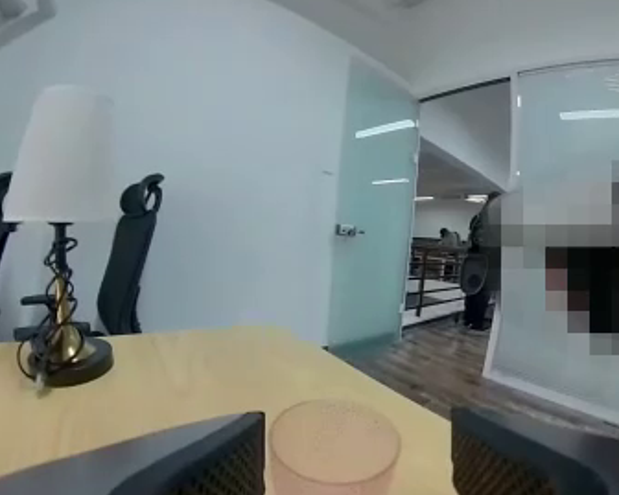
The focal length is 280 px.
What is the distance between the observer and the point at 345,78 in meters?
1.933

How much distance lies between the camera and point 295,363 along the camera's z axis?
1.417 feet

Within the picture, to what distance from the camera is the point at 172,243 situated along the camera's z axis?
1415 mm

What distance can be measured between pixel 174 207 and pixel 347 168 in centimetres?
119.3

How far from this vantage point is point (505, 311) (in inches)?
63.62

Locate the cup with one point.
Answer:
[334, 481]

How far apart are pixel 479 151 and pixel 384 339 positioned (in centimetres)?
256.0

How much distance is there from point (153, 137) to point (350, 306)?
5.538 ft

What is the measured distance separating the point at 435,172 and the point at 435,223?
685 millimetres

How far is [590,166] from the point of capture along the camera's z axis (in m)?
1.197

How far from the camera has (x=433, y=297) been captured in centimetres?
336.1

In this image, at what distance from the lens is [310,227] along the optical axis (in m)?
1.867

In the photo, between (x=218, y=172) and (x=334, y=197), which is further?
(x=334, y=197)

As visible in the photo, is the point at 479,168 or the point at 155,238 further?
the point at 479,168

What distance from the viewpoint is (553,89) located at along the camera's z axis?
1.362 metres

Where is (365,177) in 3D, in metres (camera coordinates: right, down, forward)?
(0.423, -0.547, 2.094)

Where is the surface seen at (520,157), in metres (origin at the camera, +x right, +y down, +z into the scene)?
(1.435, -0.673, 1.575)

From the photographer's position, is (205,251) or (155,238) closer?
(155,238)
